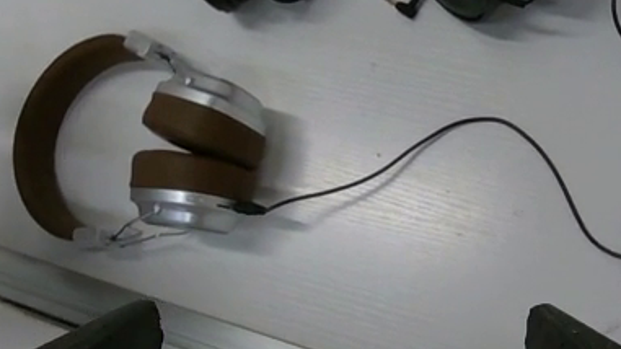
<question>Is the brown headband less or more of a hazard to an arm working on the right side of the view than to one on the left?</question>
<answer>less</answer>
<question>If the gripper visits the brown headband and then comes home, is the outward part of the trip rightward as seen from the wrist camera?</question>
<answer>no</answer>
